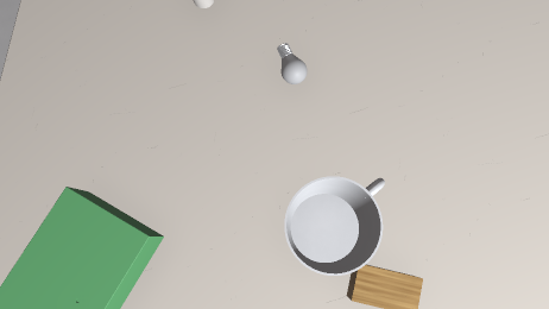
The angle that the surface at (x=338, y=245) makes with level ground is 0 degrees.
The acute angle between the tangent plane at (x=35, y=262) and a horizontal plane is 0 degrees.
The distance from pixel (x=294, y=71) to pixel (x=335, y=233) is 21 cm.
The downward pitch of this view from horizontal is 80 degrees.
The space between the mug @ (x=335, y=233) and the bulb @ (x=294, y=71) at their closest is 14 cm.
